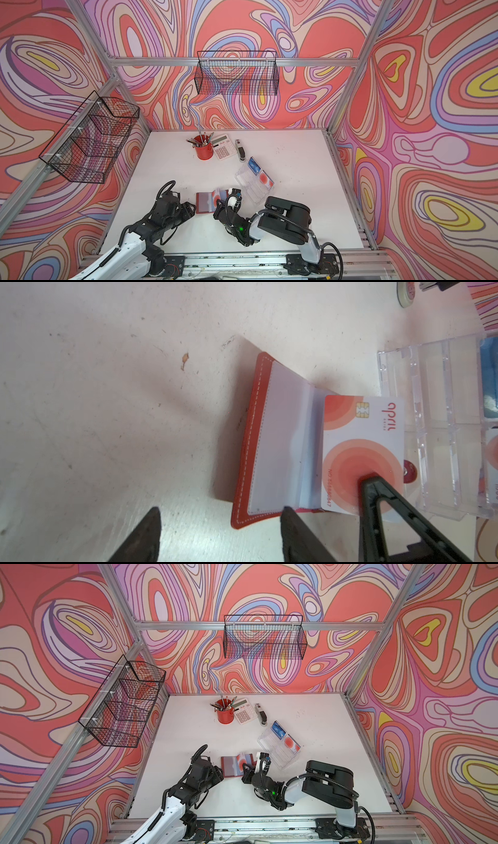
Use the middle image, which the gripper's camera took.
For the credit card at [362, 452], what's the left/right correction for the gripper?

110mm right.

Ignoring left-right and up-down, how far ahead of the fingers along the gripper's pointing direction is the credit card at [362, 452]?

Approximately 61mm.

